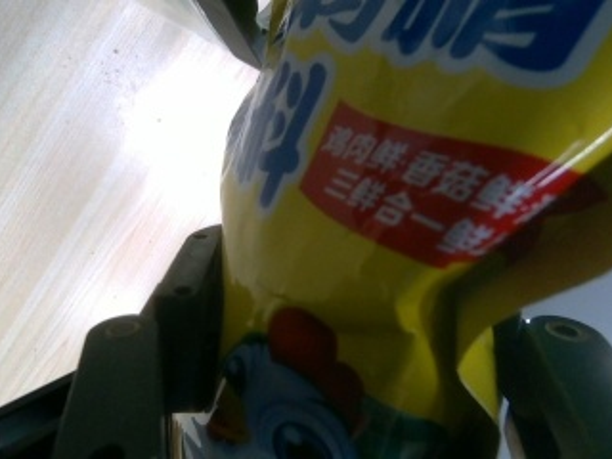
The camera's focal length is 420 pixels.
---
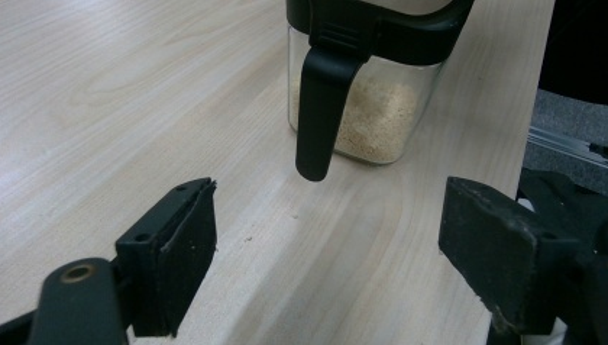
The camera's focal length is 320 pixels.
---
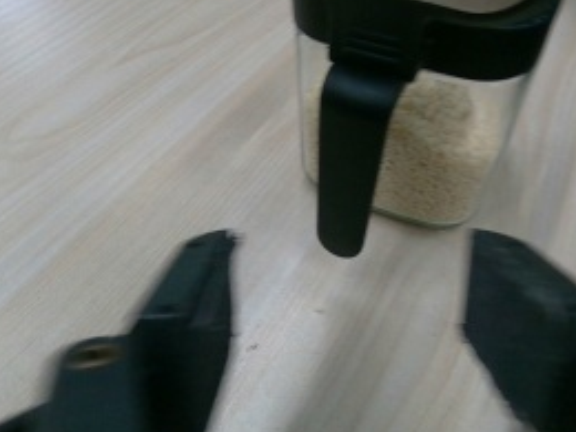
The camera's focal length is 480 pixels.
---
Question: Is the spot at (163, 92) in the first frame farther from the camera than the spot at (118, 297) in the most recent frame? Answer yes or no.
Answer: yes

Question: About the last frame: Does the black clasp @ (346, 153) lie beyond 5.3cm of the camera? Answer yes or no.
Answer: yes

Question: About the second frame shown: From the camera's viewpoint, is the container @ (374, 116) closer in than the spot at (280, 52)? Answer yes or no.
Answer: yes

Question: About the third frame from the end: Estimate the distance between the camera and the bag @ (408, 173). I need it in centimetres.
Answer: 5.6cm

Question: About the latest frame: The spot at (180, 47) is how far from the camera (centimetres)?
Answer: 26.8cm

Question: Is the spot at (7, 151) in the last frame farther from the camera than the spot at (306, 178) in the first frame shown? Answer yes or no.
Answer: yes

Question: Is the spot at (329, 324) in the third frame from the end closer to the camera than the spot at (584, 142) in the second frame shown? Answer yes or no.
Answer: yes

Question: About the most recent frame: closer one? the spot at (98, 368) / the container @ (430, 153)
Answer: the spot at (98, 368)

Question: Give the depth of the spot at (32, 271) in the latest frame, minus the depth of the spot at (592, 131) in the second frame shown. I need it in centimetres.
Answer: -89.1cm

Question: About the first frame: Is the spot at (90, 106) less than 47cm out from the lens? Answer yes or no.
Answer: yes

